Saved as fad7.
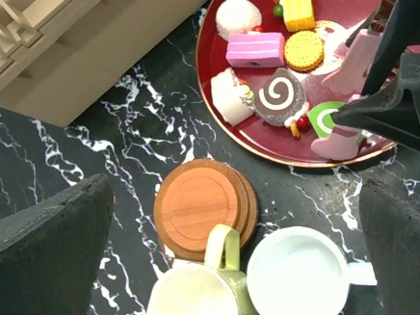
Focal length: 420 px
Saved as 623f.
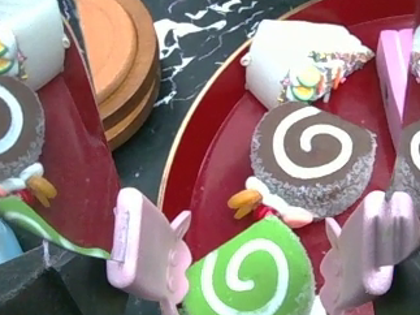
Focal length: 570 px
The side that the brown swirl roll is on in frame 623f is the right.
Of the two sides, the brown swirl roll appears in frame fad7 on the right.
